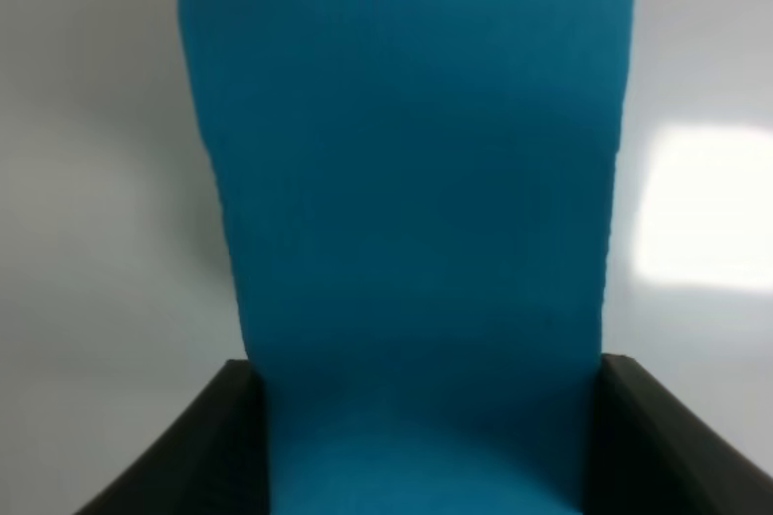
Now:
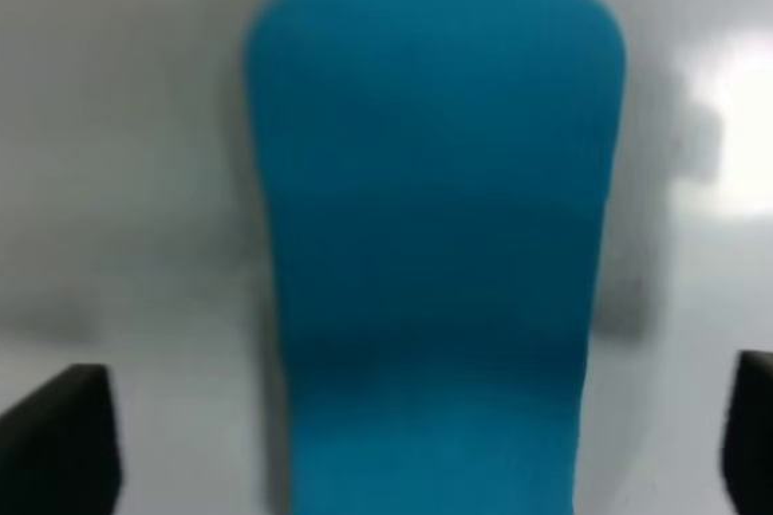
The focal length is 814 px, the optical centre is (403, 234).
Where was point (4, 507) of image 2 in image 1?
on the gripper
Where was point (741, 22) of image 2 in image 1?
out of view
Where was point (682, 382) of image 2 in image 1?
out of view
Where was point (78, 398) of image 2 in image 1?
on the gripper
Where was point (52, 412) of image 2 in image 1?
on the gripper
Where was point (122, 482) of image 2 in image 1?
on the gripper
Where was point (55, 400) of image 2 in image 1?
on the gripper
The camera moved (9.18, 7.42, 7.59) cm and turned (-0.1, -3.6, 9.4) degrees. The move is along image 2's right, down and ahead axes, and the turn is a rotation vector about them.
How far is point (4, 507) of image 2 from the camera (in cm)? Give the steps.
In image 1: it moves with the camera, so can't triangulate
Estimated depth ≈ 8.4 cm
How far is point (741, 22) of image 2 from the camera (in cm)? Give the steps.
In image 1: out of view, so can't triangulate
Estimated depth ≈ 13.5 cm
